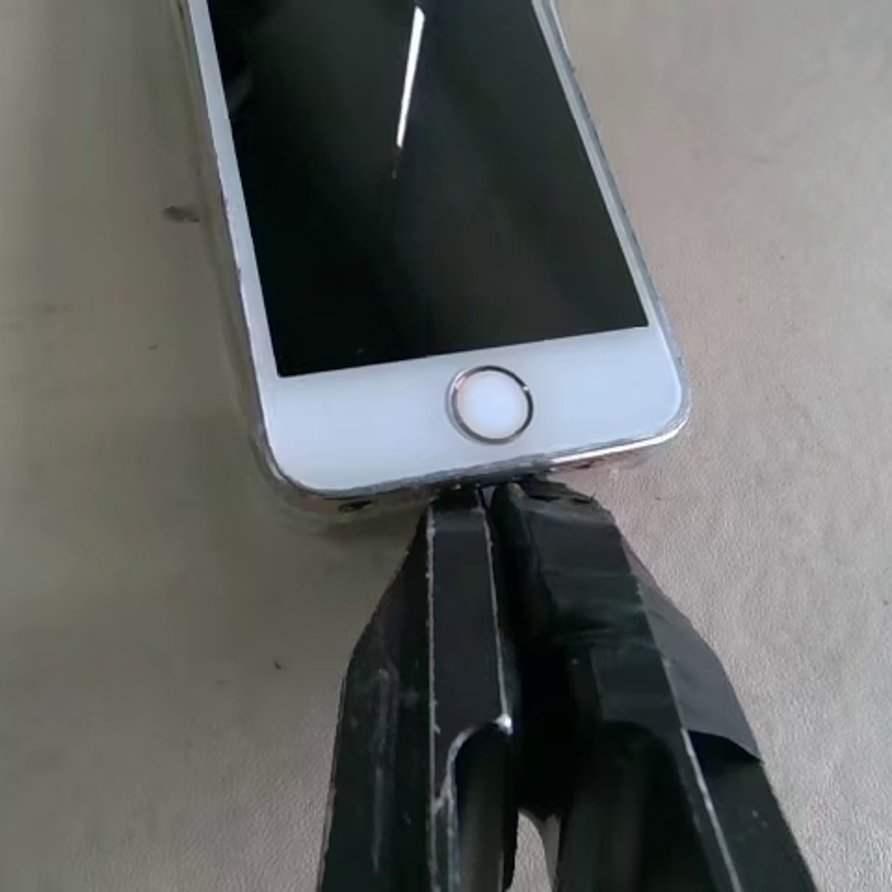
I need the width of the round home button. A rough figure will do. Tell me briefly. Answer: The width of the round home button is 0.01m.
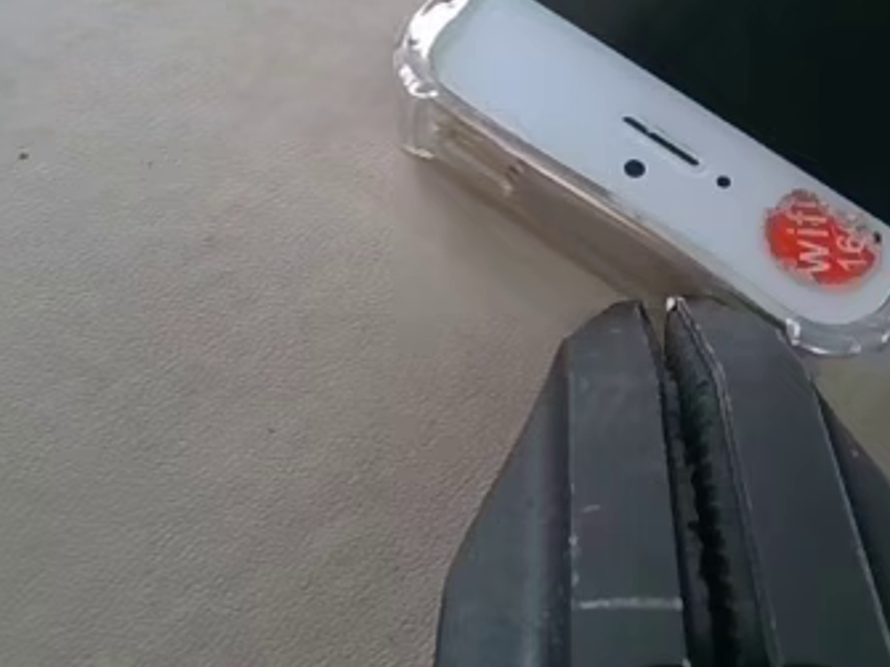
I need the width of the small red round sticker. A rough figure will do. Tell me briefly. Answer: The width of the small red round sticker is 0.01m.
